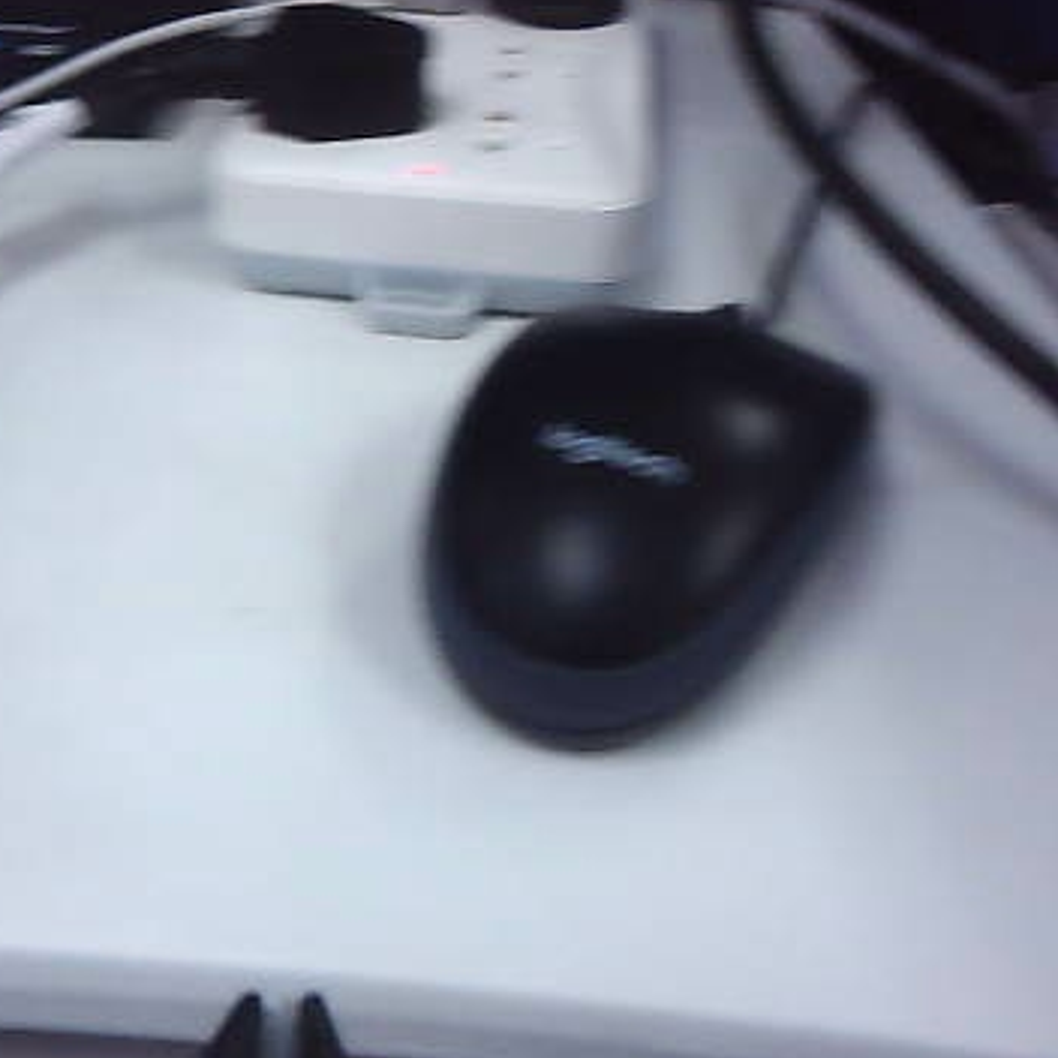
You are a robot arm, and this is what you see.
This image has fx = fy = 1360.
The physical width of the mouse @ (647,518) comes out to 5.9 cm.
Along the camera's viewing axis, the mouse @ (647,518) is 19.8 cm out.
